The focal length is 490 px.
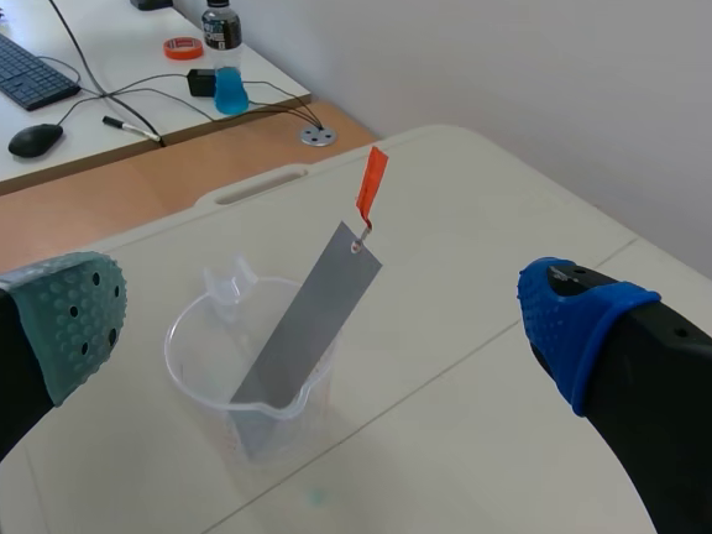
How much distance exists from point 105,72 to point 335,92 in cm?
52.7

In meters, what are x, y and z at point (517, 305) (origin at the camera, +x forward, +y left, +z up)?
(0.404, -0.136, -0.033)

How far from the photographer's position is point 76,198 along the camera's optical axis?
0.80m

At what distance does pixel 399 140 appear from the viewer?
56.5 centimetres

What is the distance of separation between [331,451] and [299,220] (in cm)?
22.3

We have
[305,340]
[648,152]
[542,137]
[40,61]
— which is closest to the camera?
[305,340]

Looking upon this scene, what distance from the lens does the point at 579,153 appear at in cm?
63.2

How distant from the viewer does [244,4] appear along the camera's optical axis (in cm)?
117.9

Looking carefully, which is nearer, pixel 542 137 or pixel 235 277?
pixel 235 277

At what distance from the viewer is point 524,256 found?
445 millimetres

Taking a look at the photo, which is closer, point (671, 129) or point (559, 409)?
point (559, 409)

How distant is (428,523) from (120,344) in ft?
0.82

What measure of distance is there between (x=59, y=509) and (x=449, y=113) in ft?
2.37

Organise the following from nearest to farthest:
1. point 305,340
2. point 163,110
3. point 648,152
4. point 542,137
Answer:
point 305,340 → point 648,152 → point 542,137 → point 163,110

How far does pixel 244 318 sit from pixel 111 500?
131mm

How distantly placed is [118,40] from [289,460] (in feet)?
4.13

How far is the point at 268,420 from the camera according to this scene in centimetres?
24.3

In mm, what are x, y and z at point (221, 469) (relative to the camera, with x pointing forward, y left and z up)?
(303, 84, -126)

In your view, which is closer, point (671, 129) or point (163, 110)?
point (671, 129)

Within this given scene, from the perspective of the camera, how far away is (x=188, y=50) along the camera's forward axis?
3.830 ft

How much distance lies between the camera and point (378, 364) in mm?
360

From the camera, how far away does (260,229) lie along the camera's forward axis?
45.0 centimetres

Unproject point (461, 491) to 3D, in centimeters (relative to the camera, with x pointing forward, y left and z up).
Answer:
(30.0, -6.6, -14.0)
